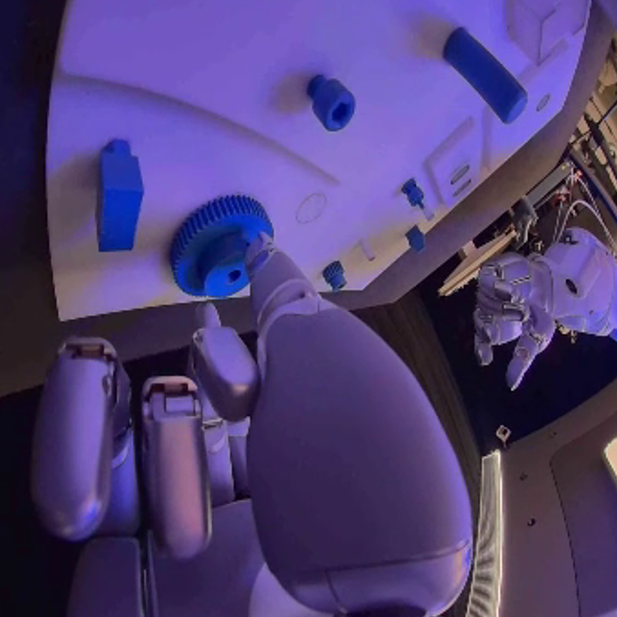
- Camera distance of the spot at [265, 117]? Round it.
- 3 in
- depth of the blue gear at [219, 245]
Round it.
- 5 in
- In this picture, how far from the camera is the spot at [322, 159]? Round it.
- 5 in
- Find the depth of the spot at [79, 325]. Round it.
- 4 in
- Can you see whether the spot at [238, 185] or the spot at [302, 106] is farther from the camera?
- The spot at [238, 185]
- Estimate the camera's range to the spot at [280, 170]. Round it.
- 5 in
